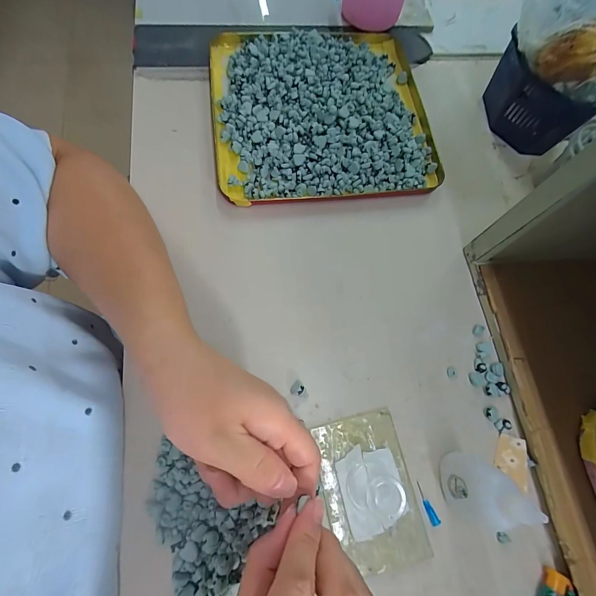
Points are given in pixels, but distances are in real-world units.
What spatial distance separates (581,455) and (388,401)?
155 mm

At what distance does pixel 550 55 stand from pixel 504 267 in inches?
8.40

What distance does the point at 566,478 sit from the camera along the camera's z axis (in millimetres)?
252

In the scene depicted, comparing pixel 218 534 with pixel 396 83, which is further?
pixel 396 83

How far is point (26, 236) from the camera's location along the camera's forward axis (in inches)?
8.98

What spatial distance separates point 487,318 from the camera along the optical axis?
30.0 centimetres

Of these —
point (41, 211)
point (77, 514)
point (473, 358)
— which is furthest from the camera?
point (473, 358)

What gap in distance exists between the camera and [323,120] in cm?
34.7

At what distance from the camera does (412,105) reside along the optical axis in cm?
38.3

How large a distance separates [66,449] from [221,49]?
1.506ft

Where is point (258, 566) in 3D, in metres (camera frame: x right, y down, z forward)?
(-0.019, 0.134, 0.159)

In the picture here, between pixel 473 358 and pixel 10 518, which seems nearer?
pixel 10 518

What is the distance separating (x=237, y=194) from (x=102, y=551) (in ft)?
0.995

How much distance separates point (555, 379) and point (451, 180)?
22.1cm

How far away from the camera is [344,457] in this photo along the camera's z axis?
0.251 metres

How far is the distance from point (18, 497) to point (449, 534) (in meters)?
0.290

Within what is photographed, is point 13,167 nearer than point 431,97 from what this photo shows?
Yes

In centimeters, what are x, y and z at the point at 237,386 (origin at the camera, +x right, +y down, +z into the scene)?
(-3.3, 4.8, 17.1)

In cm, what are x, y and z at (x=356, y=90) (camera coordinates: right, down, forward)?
(6.6, -23.3, 35.7)

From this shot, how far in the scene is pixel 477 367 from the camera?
0.288 meters

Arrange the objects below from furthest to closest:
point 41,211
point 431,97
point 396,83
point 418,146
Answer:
1. point 431,97
2. point 396,83
3. point 418,146
4. point 41,211

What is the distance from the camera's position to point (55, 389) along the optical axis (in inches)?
8.25

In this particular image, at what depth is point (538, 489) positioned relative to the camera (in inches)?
10.25
